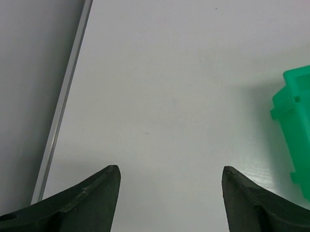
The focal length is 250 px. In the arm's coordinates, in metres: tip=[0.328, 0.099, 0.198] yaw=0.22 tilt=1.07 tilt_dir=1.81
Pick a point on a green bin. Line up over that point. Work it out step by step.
Green bin: pixel (307, 146)
Going straight down, the gripper lands at: (180, 182)
Gap right in the image ≈ 0.143 m
Gap up in the image ≈ 0.036 m
Image right, in the arm's axes = (cos(yaw), sin(yaw)) = (cos(0.22), sin(0.22)) = (0.976, 0.218)
Image up, in the arm's axes = (-sin(yaw), cos(yaw)) = (-0.218, 0.976)
Move = gap right × image right + gap up × image up = 0.143 × (0.976, 0.218) + 0.036 × (-0.218, 0.976) = (0.132, 0.066) m
Target = tip + move = (0.328, 0.099) + (0.132, 0.066) = (0.460, 0.165) m
Distance to move = √(0.132² + 0.066²) = 0.148 m
Lined up before moving (within 0.02 m)? 0.148 ≥ 0.02, so no
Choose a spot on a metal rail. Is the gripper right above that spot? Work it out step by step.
Metal rail: pixel (65, 93)
Going straight down, the gripper lands at: (180, 182)
Gap right in the image ≈ -0.178 m
Gap up in the image ≈ 0.136 m
Image right, in the arm's axes = (cos(yaw), sin(yaw)) = (cos(0.22), sin(0.22)) = (0.976, 0.218)
Image up, in the arm's axes = (-sin(yaw), cos(yaw)) = (-0.218, 0.976)
Move = gap right × image right + gap up × image up = -0.178 × (0.976, 0.218) + 0.136 × (-0.218, 0.976) = (-0.203, 0.094) m
Target = tip + move = (0.328, 0.099) + (-0.203, 0.094) = (0.125, 0.193) m
Distance to move = √((-0.203)² + 0.094²) = 0.224 m
Lined up (within 0.02 m)? 0.224 ≥ 0.02, so no
